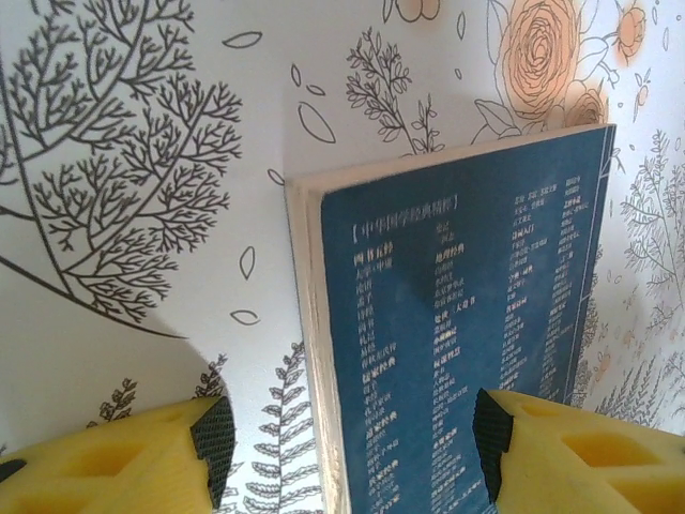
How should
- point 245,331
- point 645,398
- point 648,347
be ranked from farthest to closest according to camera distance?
point 645,398
point 648,347
point 245,331

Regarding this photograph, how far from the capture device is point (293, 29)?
7.9 centimetres

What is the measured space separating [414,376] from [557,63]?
106mm

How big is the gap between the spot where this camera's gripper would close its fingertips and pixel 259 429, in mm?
24

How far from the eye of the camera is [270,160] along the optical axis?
0.08m

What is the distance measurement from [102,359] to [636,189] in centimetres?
21.7

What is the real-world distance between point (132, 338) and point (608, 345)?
23.5 cm

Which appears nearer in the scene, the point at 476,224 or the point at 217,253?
the point at 217,253

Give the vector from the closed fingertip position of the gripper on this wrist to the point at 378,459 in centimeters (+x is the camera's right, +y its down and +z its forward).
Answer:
(0.7, 2.0, 1.7)

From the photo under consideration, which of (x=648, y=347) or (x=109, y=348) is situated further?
(x=648, y=347)

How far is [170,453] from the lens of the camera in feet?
0.22

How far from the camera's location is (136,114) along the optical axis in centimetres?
6.8

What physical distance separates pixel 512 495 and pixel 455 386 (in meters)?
0.05

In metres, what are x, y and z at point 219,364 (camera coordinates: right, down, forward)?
(-0.027, 0.023, 0.089)

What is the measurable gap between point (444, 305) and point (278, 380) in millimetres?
46

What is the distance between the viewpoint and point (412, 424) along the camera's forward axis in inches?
4.55

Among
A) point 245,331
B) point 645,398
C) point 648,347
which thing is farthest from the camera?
point 645,398

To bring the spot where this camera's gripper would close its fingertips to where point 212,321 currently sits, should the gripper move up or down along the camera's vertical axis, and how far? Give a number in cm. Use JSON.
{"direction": "up", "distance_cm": 2.1}

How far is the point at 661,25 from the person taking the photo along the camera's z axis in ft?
0.53

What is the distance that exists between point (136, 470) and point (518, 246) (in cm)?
11.0

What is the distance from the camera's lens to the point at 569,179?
0.13m

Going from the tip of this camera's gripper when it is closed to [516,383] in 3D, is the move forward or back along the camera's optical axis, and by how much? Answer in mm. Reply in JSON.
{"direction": "forward", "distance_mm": 54}

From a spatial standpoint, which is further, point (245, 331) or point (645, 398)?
point (645, 398)

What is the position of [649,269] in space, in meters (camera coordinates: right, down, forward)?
(0.168, 0.006, 0.228)

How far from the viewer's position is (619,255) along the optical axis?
0.20 m

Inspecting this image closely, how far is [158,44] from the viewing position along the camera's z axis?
6.7cm

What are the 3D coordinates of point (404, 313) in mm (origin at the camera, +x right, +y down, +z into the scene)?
(14, 13, 101)
